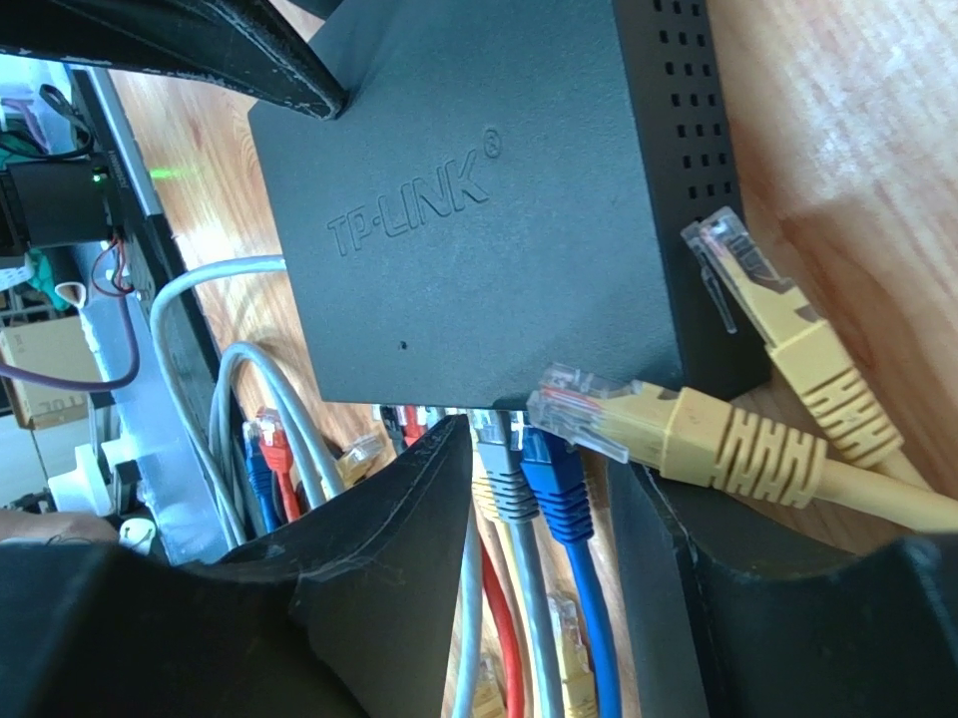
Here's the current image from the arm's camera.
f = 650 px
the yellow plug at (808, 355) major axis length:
5 centimeters
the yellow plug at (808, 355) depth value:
9 centimeters
